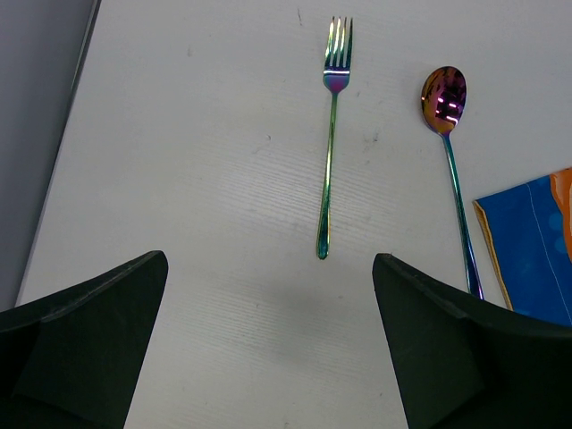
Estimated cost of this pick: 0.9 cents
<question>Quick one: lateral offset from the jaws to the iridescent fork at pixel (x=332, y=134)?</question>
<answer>Right by 5 cm</answer>
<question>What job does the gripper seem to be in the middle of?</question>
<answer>Possibly picking up or arranging cutlery</answer>
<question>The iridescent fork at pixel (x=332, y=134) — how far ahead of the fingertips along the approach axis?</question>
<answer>18 cm</answer>
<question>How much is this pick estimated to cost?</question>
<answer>0.9 cents</answer>
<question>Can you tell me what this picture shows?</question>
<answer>A shiny rainbow-coloured fork and spoon lie on a pale surface beside a blue and orange item, with two dark gripper fingers in the foreground.</answer>
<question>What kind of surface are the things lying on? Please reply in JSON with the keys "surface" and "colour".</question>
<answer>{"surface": "flat, table-like surface", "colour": "off-white"}</answer>
